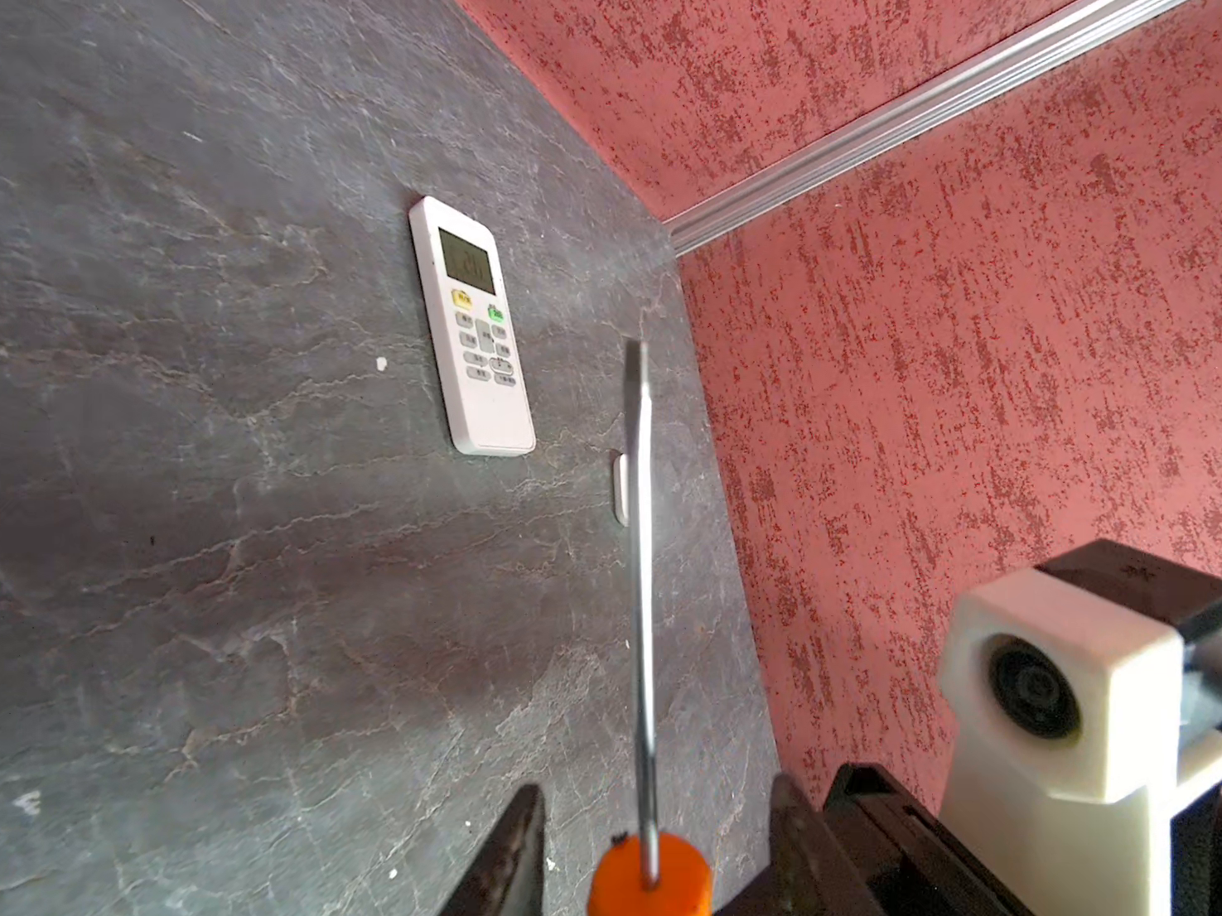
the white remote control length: 13.2 cm
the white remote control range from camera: 29.9 cm
